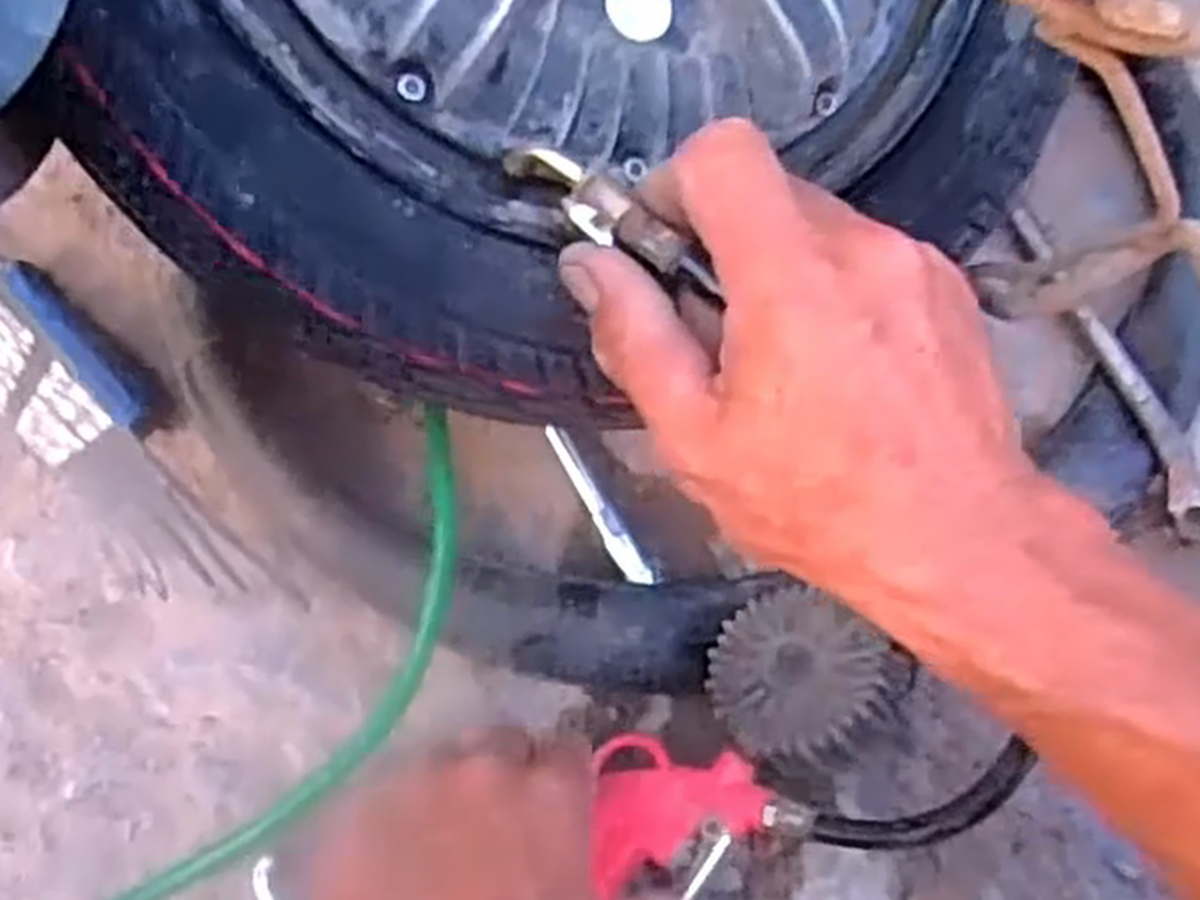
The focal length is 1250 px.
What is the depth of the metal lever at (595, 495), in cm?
54.4
